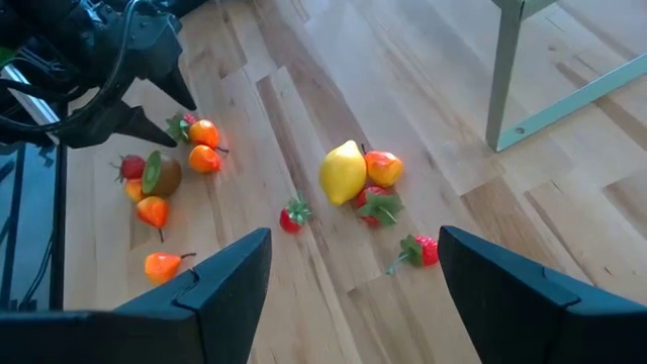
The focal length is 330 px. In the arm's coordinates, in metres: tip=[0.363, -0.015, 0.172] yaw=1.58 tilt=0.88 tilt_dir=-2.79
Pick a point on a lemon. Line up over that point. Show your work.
Lemon: pixel (343, 172)
Going straight down, the gripper lands at: (428, 295)
Offset right in the picture: about -0.054 m
Offset up in the picture: about 0.100 m
Picture right, in the arm's axes = (cos(yaw), sin(yaw)) = (cos(1.58), sin(1.58)) = (-0.009, 1.000)
Picture up, in the arm's axes = (-sin(yaw), cos(yaw)) = (-1.000, -0.009)
Move = offset right * picture right + offset up * picture up = -0.054 * (-0.009, 1.000) + 0.100 * (-1.000, -0.009) = (-0.100, -0.055) m
Target = tip + move = (0.363, -0.015) + (-0.100, -0.055) = (0.263, -0.070) m
Distance to move = sqrt((-0.100)^2 + (-0.055)^2) = 0.114 m
Lined up to begin with (within 0.02 m)? 0.114 >= 0.02, so no
